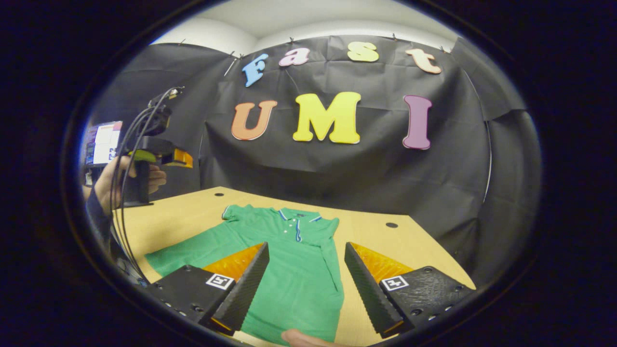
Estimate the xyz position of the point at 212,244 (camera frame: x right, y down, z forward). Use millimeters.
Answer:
(-269, 208, 325)

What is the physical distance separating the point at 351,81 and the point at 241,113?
0.713 metres

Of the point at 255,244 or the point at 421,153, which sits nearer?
the point at 255,244

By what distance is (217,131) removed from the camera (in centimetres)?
86.3

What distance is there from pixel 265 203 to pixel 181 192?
2.168ft

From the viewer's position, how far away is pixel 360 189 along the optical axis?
72.8 cm

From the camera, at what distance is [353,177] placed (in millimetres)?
723

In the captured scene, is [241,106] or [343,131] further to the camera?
[241,106]

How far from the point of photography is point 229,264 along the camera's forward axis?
88mm

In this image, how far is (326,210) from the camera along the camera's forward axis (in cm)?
69.2

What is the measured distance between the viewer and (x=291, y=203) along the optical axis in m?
0.747

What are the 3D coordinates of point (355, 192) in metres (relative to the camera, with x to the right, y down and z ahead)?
(0.222, 0.083, 0.739)

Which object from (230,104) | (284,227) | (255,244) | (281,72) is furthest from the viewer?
(230,104)

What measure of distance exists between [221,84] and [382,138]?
1.307m

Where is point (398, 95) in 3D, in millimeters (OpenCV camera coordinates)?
(453, -476, 581)

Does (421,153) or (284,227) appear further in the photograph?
(421,153)

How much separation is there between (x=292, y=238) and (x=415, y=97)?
890 mm

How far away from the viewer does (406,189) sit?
2.135 ft

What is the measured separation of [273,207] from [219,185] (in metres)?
0.544

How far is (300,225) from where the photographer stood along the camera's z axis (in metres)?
0.506

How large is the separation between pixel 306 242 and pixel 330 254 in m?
0.086

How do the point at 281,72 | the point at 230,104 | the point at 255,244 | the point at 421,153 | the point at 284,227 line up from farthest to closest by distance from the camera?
the point at 230,104 > the point at 281,72 > the point at 421,153 > the point at 284,227 > the point at 255,244

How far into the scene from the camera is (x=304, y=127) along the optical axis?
0.752 meters
